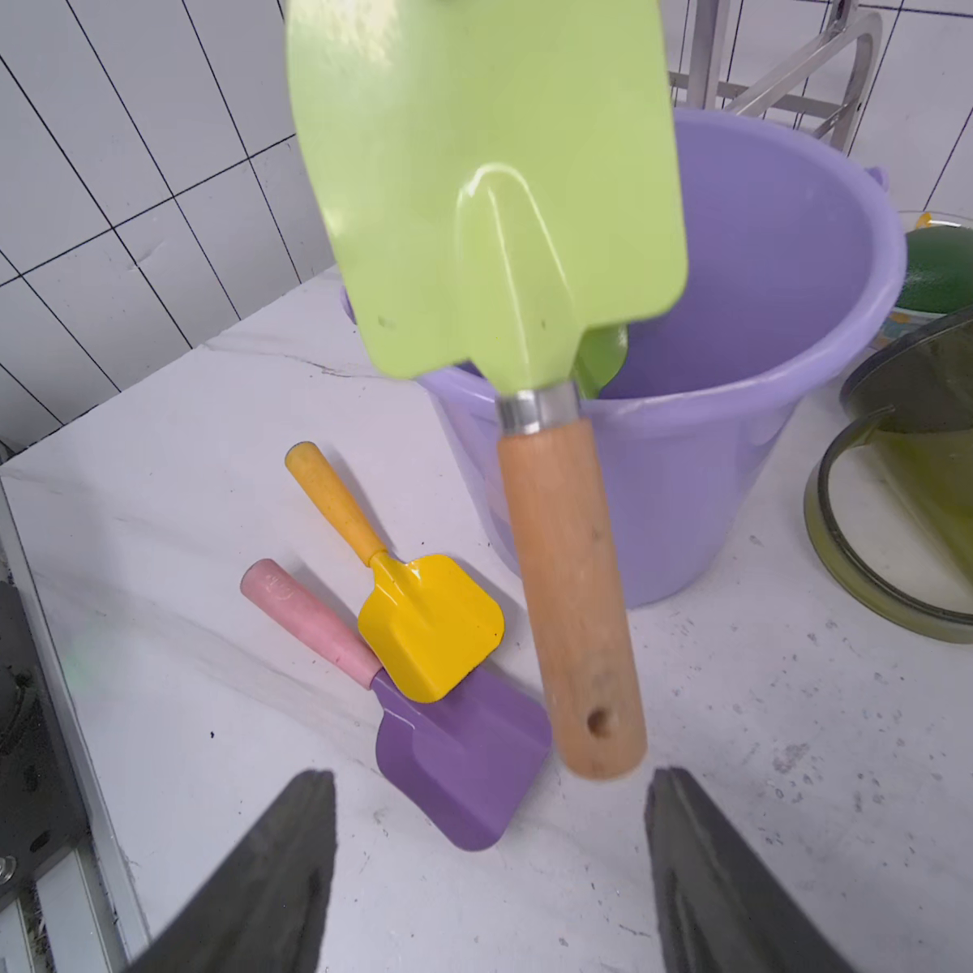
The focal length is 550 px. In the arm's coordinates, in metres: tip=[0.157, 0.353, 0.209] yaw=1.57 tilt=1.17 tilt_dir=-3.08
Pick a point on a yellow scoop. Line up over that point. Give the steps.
Yellow scoop: at (430, 623)
Going straight down, the gripper lands at: (549, 908)
Offset right in the picture: about -0.064 m
Offset up in the picture: about 0.128 m
Picture right, in the arm's axes = (cos(yaw), sin(yaw)) = (cos(1.57), sin(1.57)) = (0.001, 1.000)
Picture up, in the arm's axes = (-sin(yaw), cos(yaw)) = (-1.000, 0.001)
Move = offset right * picture right + offset up * picture up = -0.064 * (0.001, 1.000) + 0.128 * (-1.000, 0.001) = (-0.128, -0.064) m
New position = tip + move = (0.157, 0.353) + (-0.128, -0.064) = (0.029, 0.289) m
Distance to move = sqrt((-0.128)^2 + (-0.064)^2) = 0.143 m
Already lined up (within 0.02 m)? 0.143 >= 0.02, so no
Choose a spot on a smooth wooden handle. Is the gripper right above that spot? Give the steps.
Smooth wooden handle: at (311, 471)
Going straight down, the gripper lands at: (549, 908)
Offset right in the picture: about -0.149 m
Offset up in the picture: about 0.225 m
Picture right, in the arm's axes = (cos(yaw), sin(yaw)) = (cos(1.57), sin(1.57)) = (0.001, 1.000)
Picture up, in the arm's axes = (-sin(yaw), cos(yaw)) = (-1.000, 0.001)
Move = offset right * picture right + offset up * picture up = -0.149 * (0.001, 1.000) + 0.225 * (-1.000, 0.001) = (-0.225, -0.149) m
New position = tip + move = (0.157, 0.353) + (-0.225, -0.149) = (-0.068, 0.204) m
Distance to move = sqrt((-0.225)^2 + (-0.149)^2) = 0.270 m
Lined up (within 0.02 m)? 0.270 >= 0.02, so no
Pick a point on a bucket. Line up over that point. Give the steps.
Bucket: at (749, 190)
Going straight down, the gripper lands at: (549, 908)
Offset right in the picture: about 0.124 m
Offset up in the picture: about 0.263 m
Picture right, in the arm's axes = (cos(yaw), sin(yaw)) = (cos(1.57), sin(1.57)) = (0.001, 1.000)
Picture up, in the arm's axes = (-sin(yaw), cos(yaw)) = (-1.000, 0.001)
Move = offset right * picture right + offset up * picture up = 0.124 * (0.001, 1.000) + 0.263 * (-1.000, 0.001) = (-0.263, 0.124) m
New position = tip + move = (0.157, 0.353) + (-0.263, 0.124) = (-0.106, 0.477) m
Distance to move = sqrt((-0.263)^2 + 0.124^2) = 0.291 m
Already lined up (within 0.02 m)? 0.291 >= 0.02, so no
